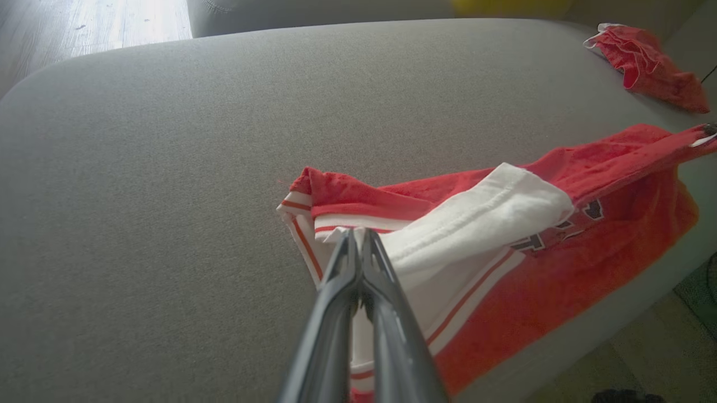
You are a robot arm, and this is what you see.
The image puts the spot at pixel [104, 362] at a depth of 151 millimeters.
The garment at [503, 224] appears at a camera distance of 135 millimeters.
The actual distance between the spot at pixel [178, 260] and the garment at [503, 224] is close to 205 millimeters.
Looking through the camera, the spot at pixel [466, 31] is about 423 millimeters away.
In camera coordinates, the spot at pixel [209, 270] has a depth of 185 millimeters.
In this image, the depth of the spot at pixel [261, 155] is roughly 237 millimeters.
